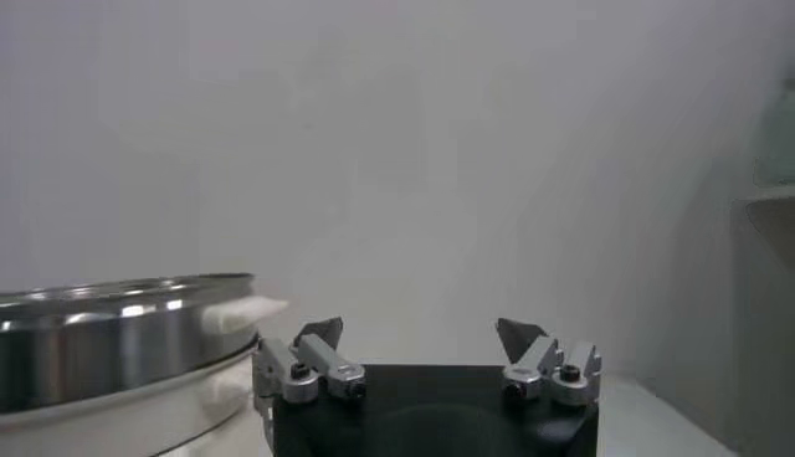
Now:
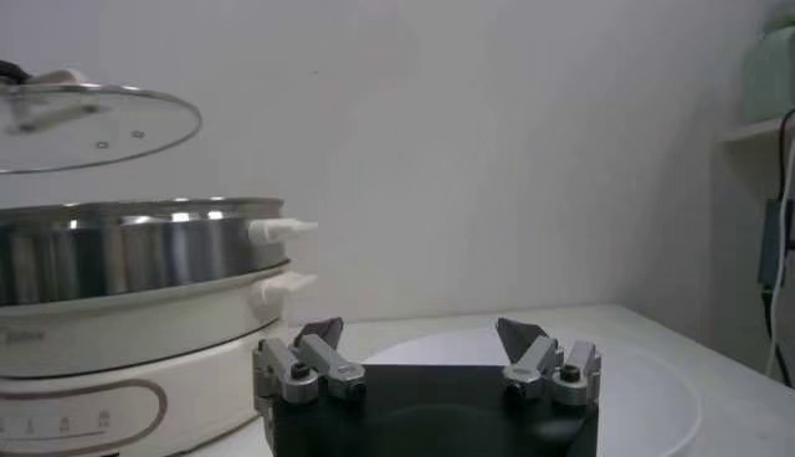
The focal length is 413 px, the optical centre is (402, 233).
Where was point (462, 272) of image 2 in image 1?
[462, 339]
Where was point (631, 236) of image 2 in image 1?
[646, 304]
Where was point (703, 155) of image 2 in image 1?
[723, 218]
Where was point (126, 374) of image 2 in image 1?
out of view
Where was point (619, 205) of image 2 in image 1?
[631, 270]
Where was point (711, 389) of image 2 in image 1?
out of view
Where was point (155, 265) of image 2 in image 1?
[99, 367]
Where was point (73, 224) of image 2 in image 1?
[6, 325]
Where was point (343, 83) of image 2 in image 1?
[341, 140]
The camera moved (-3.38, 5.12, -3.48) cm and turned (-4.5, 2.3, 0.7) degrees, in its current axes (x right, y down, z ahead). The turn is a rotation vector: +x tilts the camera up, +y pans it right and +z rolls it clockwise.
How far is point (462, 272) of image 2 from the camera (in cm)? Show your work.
Same point in image 1: (462, 339)
Lens distortion: small
With the camera's turn undone = (462, 339) rotated by (4.5, -2.3, -0.7) degrees = (445, 304)
Parallax in y = 304 - 272 = 32 px
Pixels from centre = 304 - 233 = 71 px
Depth = (focal length * move down - pixels from centre * move ahead) / parallax = (413 * 5.12 - 71 * (-3.48)) / 32 = (2114.56 - (-247.08)) / 32 = 2361.64 / 32 = 73.8 cm
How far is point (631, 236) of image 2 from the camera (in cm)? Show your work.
Same point in image 1: (646, 304)
Lens distortion: small
With the camera's turn undone = (646, 304) rotated by (4.5, -2.3, -0.7) degrees = (622, 267)
Parallax in y = 267 - 236 = 31 px
Pixels from centre = 267 - 233 = 34 px
Depth = (focal length * move down - pixels from centre * move ahead) / parallax = (413 * 5.12 - 34 * (-3.48)) / 31 = (2114.56 - (-118.32)) / 31 = 2232.88 / 31 = 72.0 cm
